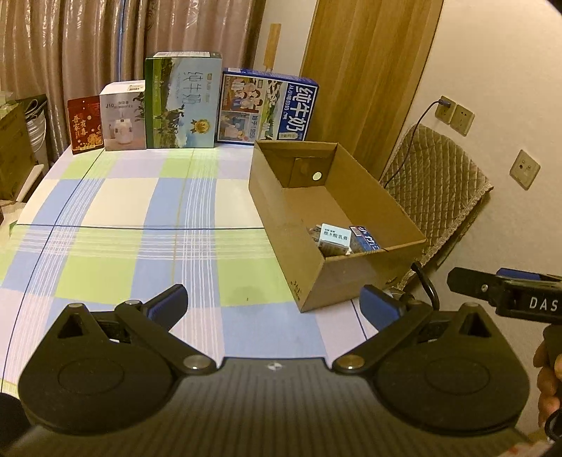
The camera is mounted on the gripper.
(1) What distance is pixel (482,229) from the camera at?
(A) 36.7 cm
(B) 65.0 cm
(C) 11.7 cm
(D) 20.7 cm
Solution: B
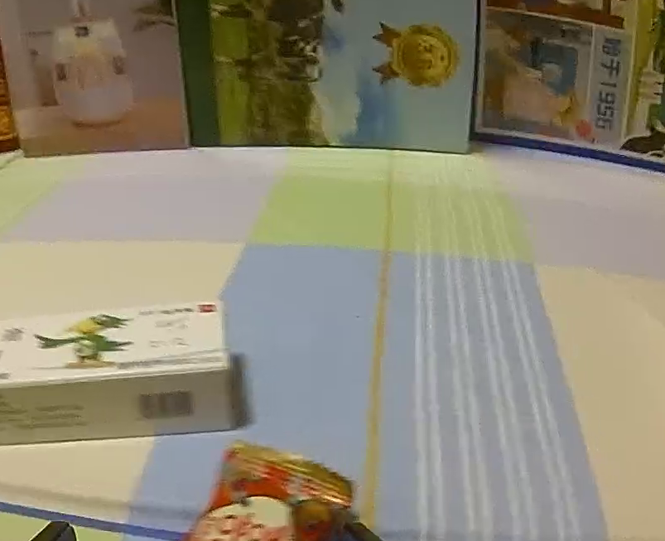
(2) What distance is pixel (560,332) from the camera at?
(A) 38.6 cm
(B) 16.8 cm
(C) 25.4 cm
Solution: C
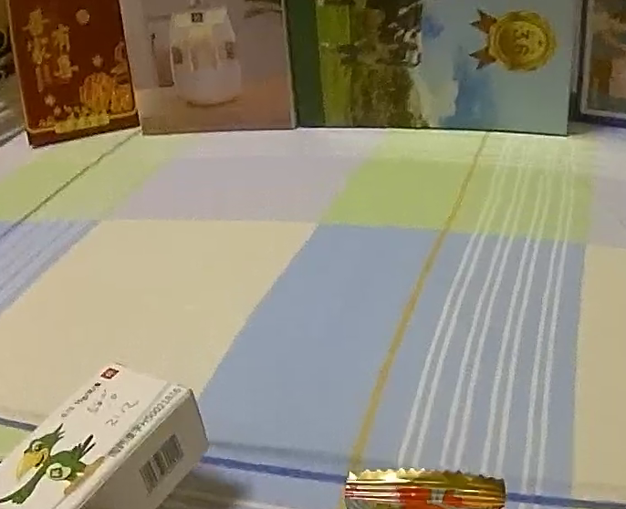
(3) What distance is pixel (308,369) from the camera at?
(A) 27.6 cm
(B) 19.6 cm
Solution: A
